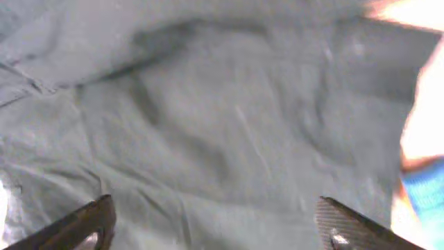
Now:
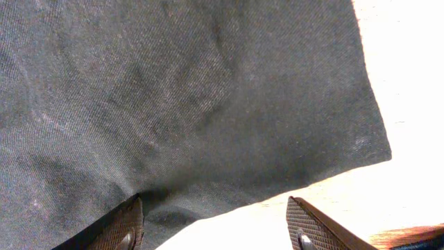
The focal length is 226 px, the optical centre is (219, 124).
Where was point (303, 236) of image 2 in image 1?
on the gripper
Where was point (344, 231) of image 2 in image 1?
on the gripper
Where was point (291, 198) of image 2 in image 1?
on the gripper
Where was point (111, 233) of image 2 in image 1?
on the gripper
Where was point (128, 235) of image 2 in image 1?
on the gripper
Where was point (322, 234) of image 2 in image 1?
on the gripper
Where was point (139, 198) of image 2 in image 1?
on the gripper
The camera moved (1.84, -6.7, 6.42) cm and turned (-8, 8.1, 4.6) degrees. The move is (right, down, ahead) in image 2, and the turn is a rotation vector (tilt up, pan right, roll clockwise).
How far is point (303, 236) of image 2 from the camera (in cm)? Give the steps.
In image 1: it moves with the camera, so can't triangulate
Estimated depth ≈ 8.0 cm
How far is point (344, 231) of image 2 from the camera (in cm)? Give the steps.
In image 1: it moves with the camera, so can't triangulate
Estimated depth ≈ 6.4 cm
